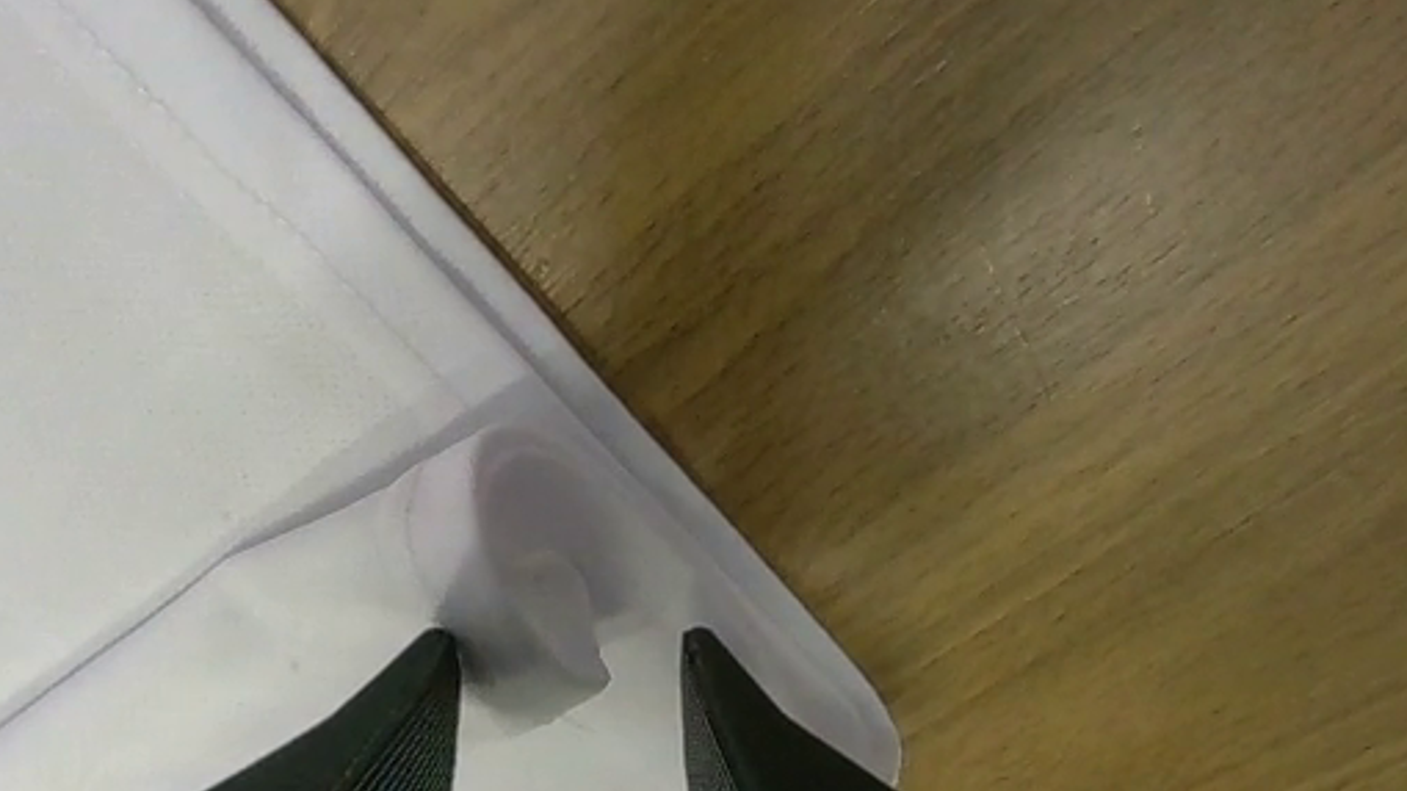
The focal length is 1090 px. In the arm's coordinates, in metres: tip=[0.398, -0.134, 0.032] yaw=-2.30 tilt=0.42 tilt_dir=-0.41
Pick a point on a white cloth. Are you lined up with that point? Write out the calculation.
White cloth: at (532, 573)
Spot straight below the gripper: (565, 646)
Offset right in the picture: about -0.005 m
Offset up in the picture: about 0.009 m
Picture right, in the arm's axes = (cos(yaw), sin(yaw)) = (cos(-2.30), sin(-2.30)) = (-0.666, -0.746)
Picture up, in the arm's axes = (-sin(yaw), cos(yaw)) = (0.746, -0.666)
Move = offset right * picture right + offset up * picture up = -0.005 * (-0.666, -0.746) + 0.009 * (0.746, -0.666) = (0.010, -0.002) m
Goal = tip + move = (0.398, -0.134) + (0.010, -0.002) = (0.408, -0.136) m
Length of the move = sqrt(0.010^2 + (-0.002)^2) = 0.010 m
Lined up (within 0.02 m)? 0.010 < 0.02, so yes
